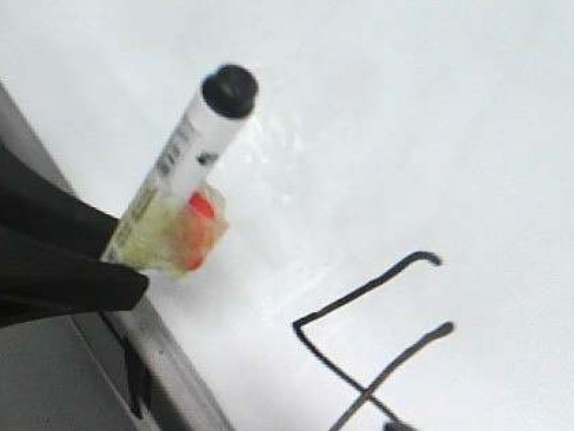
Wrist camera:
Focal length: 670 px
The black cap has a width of 1.4 centimeters.
